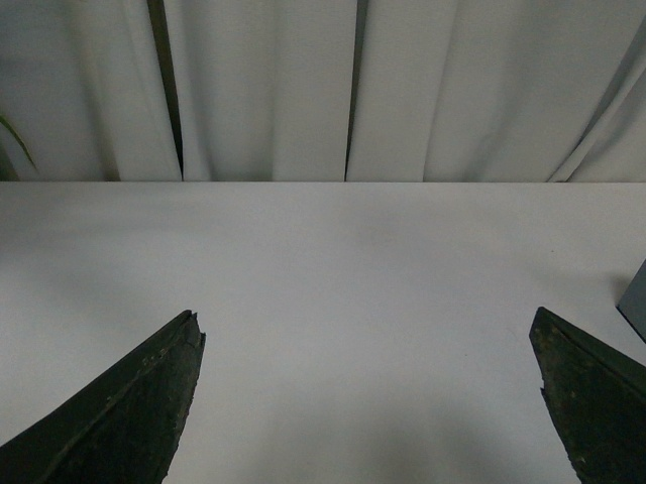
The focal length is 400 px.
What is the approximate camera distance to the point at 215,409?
0.922ft

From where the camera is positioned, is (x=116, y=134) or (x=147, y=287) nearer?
(x=147, y=287)

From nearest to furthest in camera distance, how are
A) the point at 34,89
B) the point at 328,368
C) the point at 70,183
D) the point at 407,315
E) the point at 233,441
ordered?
1. the point at 233,441
2. the point at 328,368
3. the point at 407,315
4. the point at 34,89
5. the point at 70,183

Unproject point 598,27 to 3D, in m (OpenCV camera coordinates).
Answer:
(0.295, -0.236, 0.428)

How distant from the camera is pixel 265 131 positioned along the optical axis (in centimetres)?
50.8

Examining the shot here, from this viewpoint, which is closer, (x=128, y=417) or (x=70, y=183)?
(x=128, y=417)

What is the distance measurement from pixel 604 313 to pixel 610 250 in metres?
0.117

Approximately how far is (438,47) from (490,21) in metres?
0.060

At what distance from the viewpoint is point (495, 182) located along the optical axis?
0.567 metres

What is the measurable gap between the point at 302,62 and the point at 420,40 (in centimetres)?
12.7

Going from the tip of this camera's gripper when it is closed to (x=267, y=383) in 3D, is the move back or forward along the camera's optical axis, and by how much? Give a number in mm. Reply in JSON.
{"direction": "forward", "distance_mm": 199}

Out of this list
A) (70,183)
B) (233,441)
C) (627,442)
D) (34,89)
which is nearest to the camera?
(627,442)

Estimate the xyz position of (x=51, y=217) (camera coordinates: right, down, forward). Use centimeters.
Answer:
(-31.6, -3.6, 46.6)

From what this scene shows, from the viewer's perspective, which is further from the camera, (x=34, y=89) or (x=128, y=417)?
(x=34, y=89)

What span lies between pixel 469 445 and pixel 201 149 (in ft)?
1.424

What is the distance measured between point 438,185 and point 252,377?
379 millimetres

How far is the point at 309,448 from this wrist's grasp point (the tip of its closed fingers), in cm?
19.7

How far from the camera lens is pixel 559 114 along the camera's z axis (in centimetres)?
49.5

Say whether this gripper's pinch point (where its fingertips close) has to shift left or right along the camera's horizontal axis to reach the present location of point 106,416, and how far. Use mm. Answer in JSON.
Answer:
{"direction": "left", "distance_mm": 45}

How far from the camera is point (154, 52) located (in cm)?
42.0

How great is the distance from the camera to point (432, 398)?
0.293m

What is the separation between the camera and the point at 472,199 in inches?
20.90

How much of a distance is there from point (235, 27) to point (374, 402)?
389 mm

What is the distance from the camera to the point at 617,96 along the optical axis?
479mm

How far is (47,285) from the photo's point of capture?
1.228 feet

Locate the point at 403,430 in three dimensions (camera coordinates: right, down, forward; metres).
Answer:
(0.055, 0.124, 0.273)

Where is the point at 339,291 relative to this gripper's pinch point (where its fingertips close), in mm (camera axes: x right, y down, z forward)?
(6, 24, 283)
